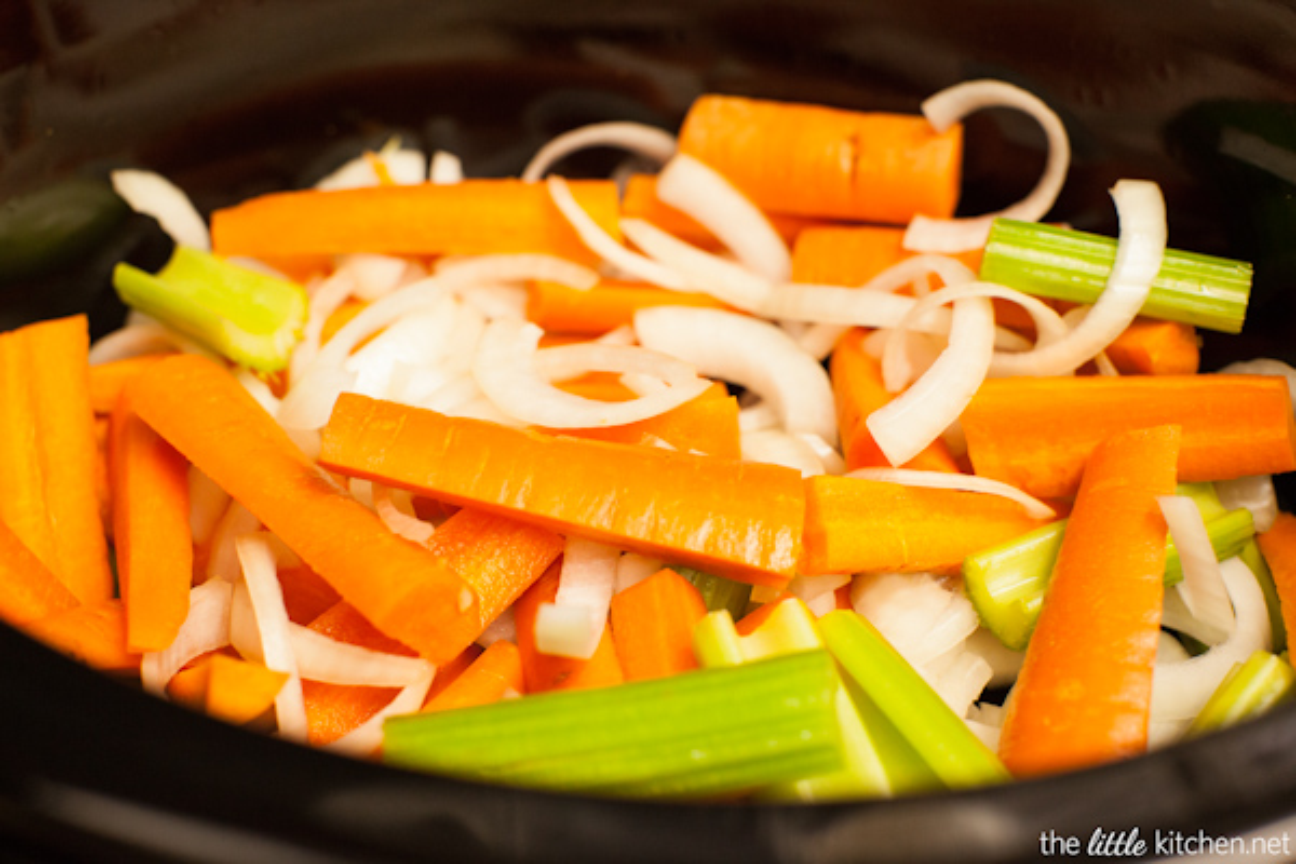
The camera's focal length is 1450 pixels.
[request] Measure the straight-line distance from the sliced onion at (545, 398) to the curved onion ring at (746, 361).
[reply] 49 mm
[request] Measure the straight-line distance from the carrot with tapered end at (584, 484) to the green celery stick at (642, 733).
[reply] 49 mm
[request] Find the true width of the curved onion ring at (746, 361).
[reply] 14 mm
